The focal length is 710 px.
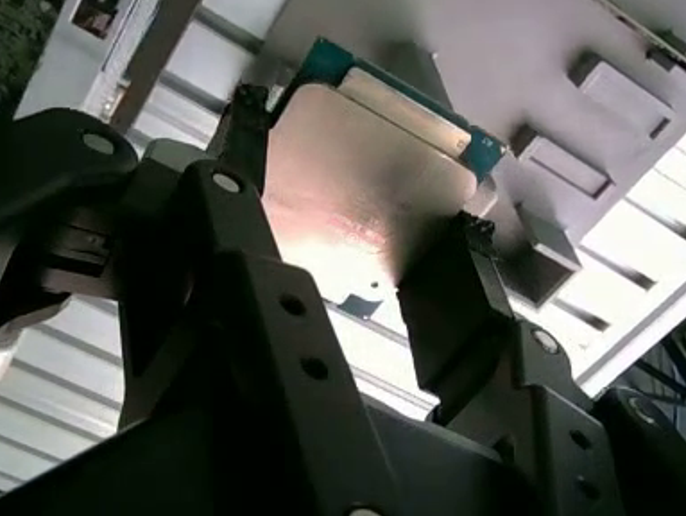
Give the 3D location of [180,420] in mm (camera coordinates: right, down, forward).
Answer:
(-17, 17, 75)

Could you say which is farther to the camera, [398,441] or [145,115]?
[145,115]

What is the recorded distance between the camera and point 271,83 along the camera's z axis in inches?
14.51

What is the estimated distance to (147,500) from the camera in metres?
0.065

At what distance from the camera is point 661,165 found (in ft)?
1.353

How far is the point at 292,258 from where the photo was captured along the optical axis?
5.93 inches

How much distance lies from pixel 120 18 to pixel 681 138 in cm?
32.1

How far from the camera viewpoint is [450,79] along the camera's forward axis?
14.63 inches

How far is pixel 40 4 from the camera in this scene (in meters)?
0.325

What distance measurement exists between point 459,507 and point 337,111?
78 millimetres

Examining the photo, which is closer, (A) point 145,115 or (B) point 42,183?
(B) point 42,183

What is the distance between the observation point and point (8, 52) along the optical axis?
33.8 cm

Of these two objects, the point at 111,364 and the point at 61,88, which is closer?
the point at 61,88

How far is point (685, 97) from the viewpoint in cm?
38.2

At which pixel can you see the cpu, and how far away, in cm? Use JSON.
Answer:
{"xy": [362, 197], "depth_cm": 14.4}

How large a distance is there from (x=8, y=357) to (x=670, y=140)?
0.348m

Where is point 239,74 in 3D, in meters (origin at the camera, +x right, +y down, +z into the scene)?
(-0.055, -0.097, 0.372)

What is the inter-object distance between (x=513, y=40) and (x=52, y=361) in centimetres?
35.8
